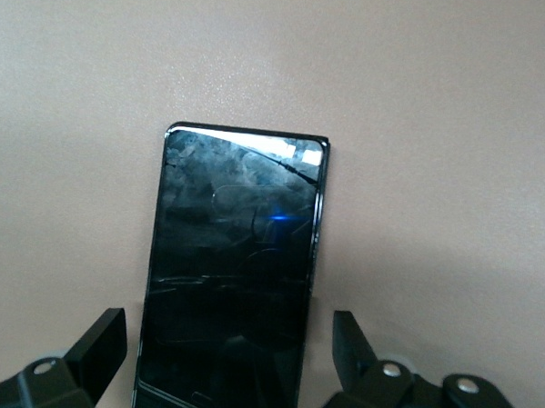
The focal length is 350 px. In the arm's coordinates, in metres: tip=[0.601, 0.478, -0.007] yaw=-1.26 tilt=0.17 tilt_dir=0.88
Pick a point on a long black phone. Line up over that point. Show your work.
Long black phone: at (232, 273)
Where the gripper would land: (232, 319)
Gap right in the picture ≈ 0.001 m
Gap up in the picture ≈ 0.023 m
Picture right, in the arm's axes = (cos(yaw), sin(yaw)) = (cos(-1.26), sin(-1.26)) = (0.306, -0.952)
Picture up, in the arm's axes = (-sin(yaw), cos(yaw)) = (0.952, 0.306)
Move = gap right * picture right + gap up * picture up = 0.001 * (0.306, -0.952) + 0.023 * (0.952, 0.306) = (0.022, 0.006) m
New position = tip + move = (0.601, 0.478) + (0.022, 0.006) = (0.623, 0.484) m
Length of the move = sqrt(0.022^2 + 0.006^2) = 0.023 m
Already lined up (within 0.02 m)? 0.023 >= 0.02, so no
